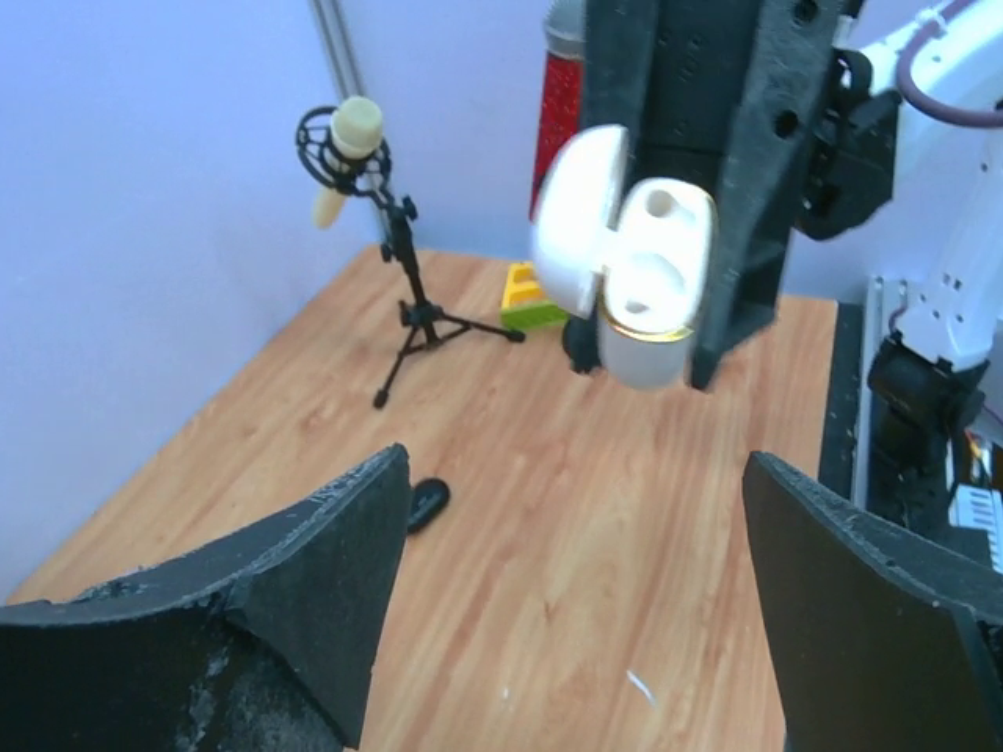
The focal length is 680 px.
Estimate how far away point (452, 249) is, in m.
1.095
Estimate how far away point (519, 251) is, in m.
1.054
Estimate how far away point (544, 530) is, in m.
0.644
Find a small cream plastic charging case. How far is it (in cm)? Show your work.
Location: (627, 267)
Edge pixels: (533, 239), (704, 272)
Size in pixels = √((704 - 533)² + (272 - 239)²) = 174 px
Real size ≈ 3.9 cm
Distance from the camera = focal length · real size / size in pixels = 680 · 3.9 / 174 = 15.2 cm
